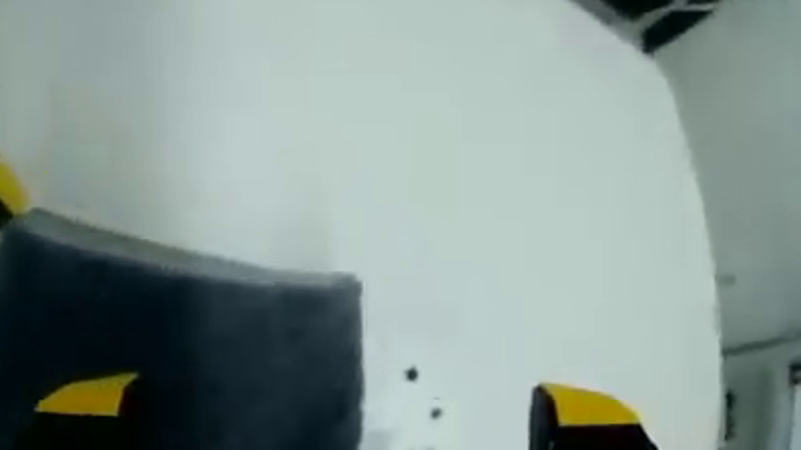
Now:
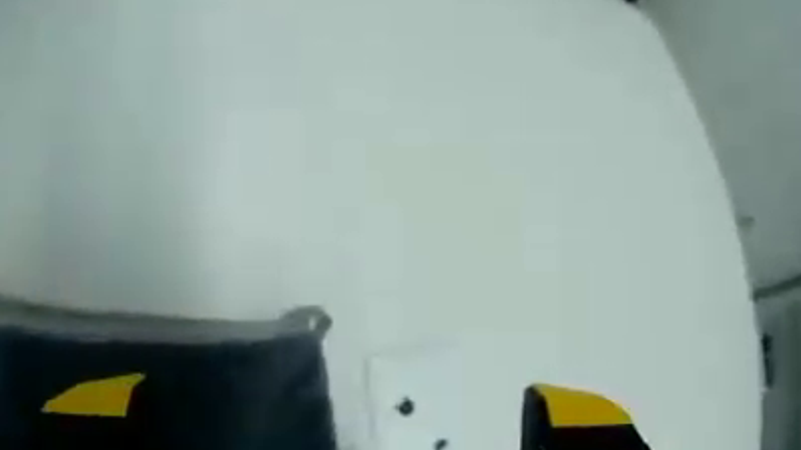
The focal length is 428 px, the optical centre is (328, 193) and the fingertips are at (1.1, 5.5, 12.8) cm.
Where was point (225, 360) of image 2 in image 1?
[277, 300]
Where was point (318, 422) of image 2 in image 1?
[351, 366]
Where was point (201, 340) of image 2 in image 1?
[255, 282]
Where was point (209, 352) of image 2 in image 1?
[264, 292]
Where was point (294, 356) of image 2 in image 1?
[339, 305]
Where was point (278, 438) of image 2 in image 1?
[319, 373]
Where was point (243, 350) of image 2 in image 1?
[298, 293]
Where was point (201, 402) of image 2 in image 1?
[246, 340]
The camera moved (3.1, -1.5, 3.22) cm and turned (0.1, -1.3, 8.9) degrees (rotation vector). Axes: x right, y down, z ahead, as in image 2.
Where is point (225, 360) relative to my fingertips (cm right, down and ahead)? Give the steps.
In image 1: (277, 300)
Lens distortion: too large to triangulate
Estimated depth ≈ 15.2 cm
Right of the camera ≈ -4.0 cm
Down from the camera ≈ 6.4 cm
Offset = (right, down, depth) - fingertips = (-4.0, 6.4, 15.2) - (1.1, 5.5, 12.8) = (-5.1, 0.9, 2.4) cm
Would closing now pinch that exact spot? no
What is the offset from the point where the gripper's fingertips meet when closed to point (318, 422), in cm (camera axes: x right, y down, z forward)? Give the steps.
In image 1: (351, 366)
Lens distortion: too large to triangulate
Estimated depth ≈ 15.2 cm
Right of the camera ≈ -0.4 cm
Down from the camera ≈ 9.1 cm
Offset = (right, down, depth) - fingertips = (-0.4, 9.1, 15.2) - (1.1, 5.5, 12.8) = (-1.5, 3.6, 2.4) cm
Would closing now pinch that exact spot? no
